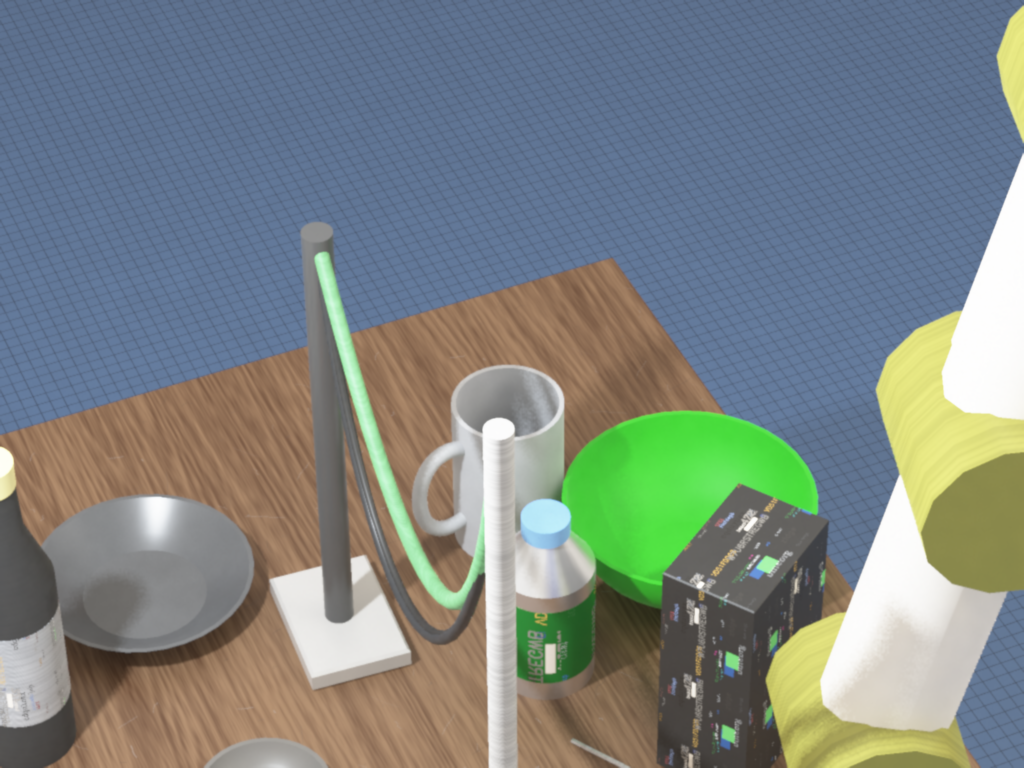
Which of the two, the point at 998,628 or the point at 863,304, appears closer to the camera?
the point at 998,628

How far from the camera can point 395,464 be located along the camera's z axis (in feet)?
7.53

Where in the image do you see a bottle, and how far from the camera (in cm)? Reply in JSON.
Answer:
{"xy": [553, 604], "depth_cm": 207.7}

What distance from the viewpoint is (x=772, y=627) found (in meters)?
2.00

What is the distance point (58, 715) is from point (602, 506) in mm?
389

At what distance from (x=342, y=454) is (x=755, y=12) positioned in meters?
1.78

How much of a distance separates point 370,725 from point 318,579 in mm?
120

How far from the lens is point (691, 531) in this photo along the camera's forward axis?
223.8 cm

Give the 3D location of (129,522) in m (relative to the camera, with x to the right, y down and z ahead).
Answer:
(-0.250, 0.091, 2.233)

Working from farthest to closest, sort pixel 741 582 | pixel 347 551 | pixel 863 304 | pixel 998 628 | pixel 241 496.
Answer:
pixel 863 304 > pixel 998 628 > pixel 241 496 > pixel 347 551 > pixel 741 582

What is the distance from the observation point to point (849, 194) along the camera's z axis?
351.4 cm

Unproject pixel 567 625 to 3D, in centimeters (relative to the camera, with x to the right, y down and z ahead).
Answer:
(3.4, 14.8, 209.3)

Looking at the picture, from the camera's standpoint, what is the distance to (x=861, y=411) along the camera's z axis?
10.720ft

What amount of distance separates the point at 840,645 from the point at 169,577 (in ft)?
1.76

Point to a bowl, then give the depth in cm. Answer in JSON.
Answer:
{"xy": [670, 489], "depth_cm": 225.5}

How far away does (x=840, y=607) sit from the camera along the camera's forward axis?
2191mm

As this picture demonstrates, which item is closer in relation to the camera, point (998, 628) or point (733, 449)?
point (733, 449)

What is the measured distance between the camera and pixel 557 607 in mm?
2079

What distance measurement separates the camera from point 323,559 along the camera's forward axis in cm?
213.0
